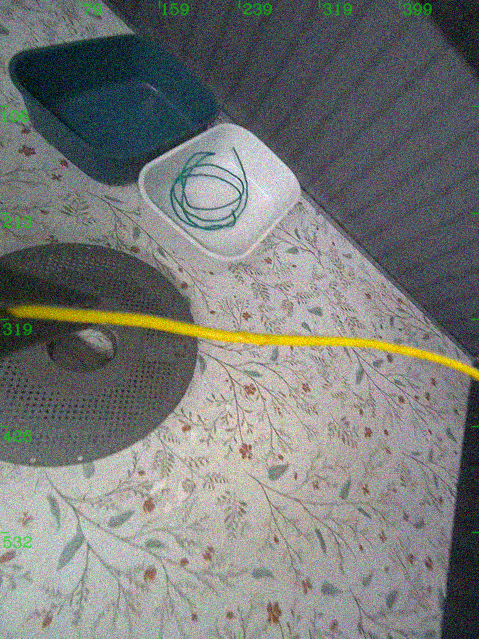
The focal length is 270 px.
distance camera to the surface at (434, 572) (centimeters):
41.8
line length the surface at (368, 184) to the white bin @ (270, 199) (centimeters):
19.1
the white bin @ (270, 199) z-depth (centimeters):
48.3
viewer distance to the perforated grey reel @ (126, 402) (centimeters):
24.8
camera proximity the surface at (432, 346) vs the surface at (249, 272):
surface at (249, 272)
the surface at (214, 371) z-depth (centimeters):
36.0
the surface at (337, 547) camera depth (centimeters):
36.3
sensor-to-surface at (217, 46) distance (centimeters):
47.3
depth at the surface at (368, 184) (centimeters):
51.6
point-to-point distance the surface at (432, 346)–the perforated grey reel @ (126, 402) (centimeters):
59.6
